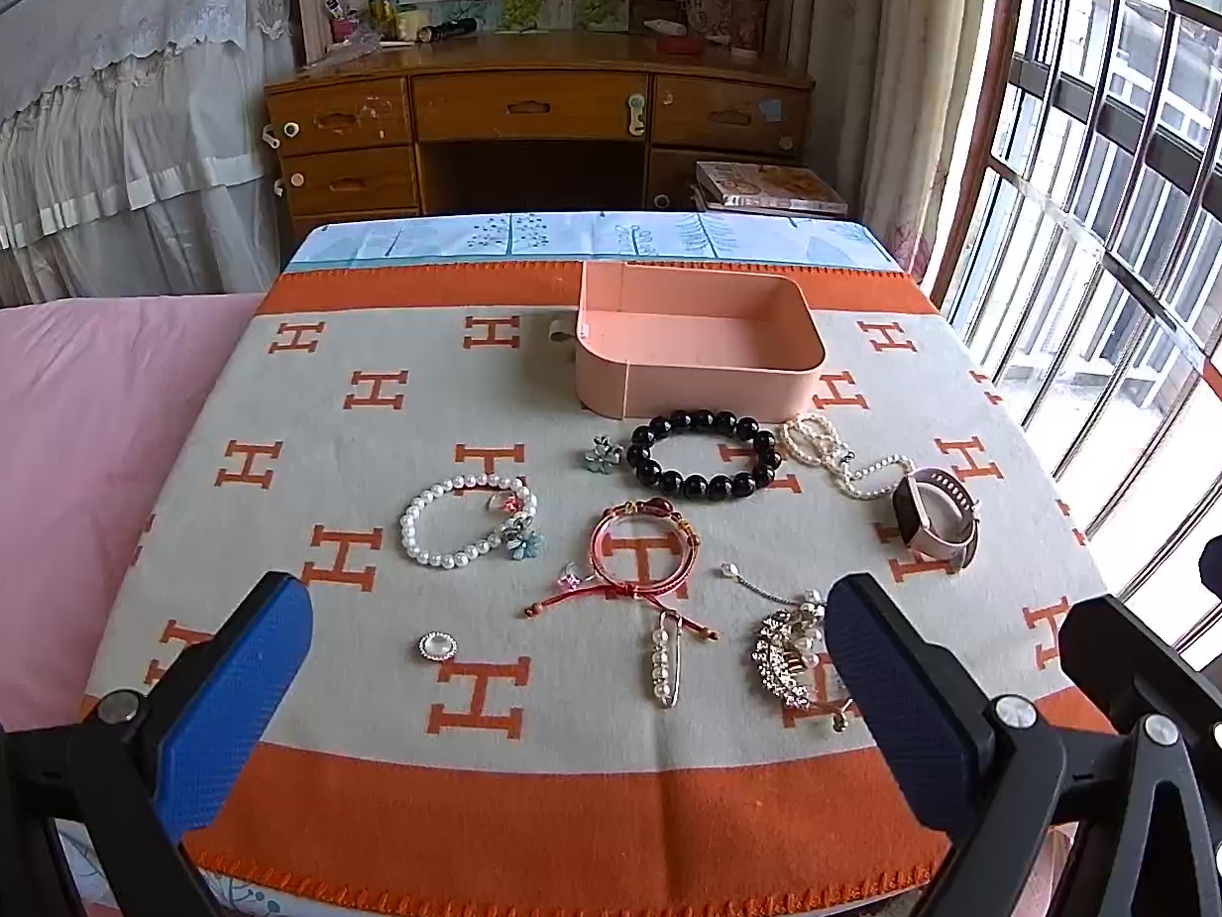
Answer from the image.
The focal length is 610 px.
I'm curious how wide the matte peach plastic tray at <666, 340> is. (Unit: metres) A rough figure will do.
The matte peach plastic tray at <666, 340>: about 0.19 m.
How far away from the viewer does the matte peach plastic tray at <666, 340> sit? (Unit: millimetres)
I'd estimate 477 mm.
